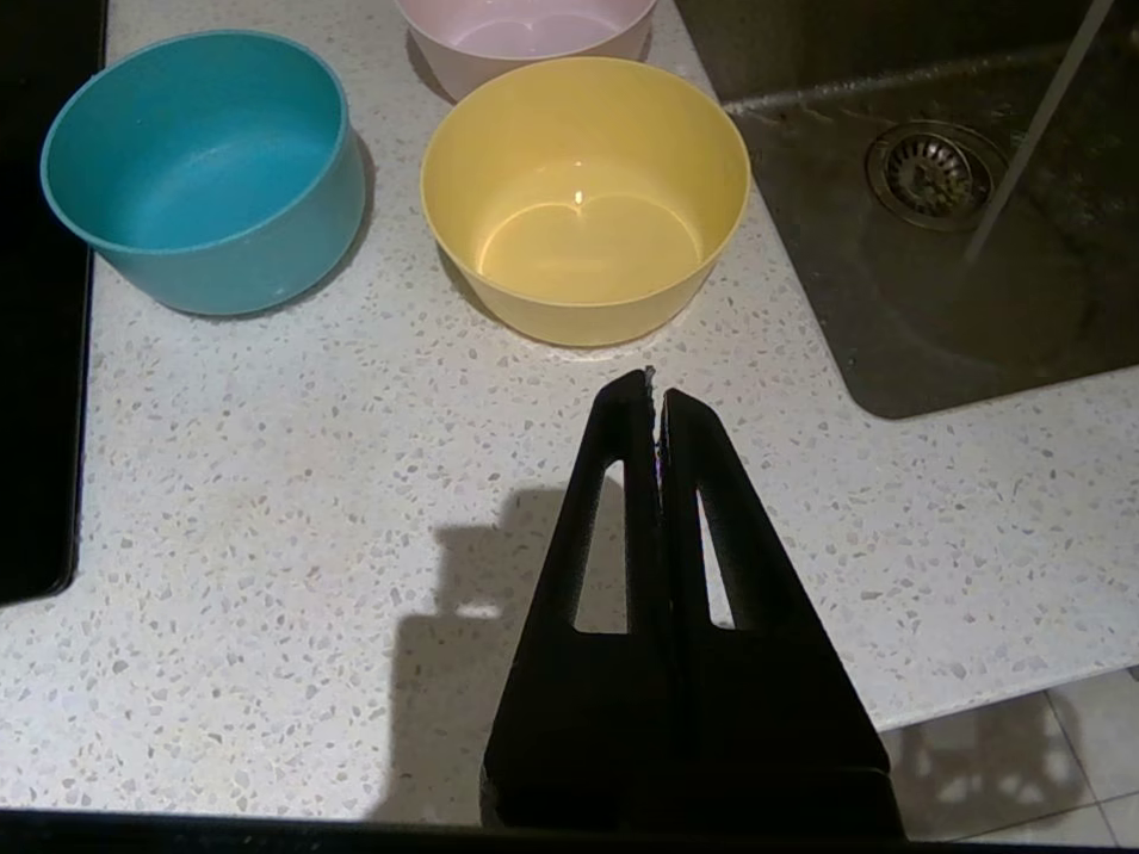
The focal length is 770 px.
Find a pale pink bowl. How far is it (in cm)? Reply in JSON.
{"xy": [483, 35], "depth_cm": 38.0}
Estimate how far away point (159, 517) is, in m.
0.265
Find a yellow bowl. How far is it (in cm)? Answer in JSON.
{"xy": [585, 160], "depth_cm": 32.1}
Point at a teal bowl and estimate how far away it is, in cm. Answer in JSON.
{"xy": [203, 166], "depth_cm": 32.7}
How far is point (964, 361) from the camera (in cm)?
54.0
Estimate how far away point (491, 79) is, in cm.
29.8
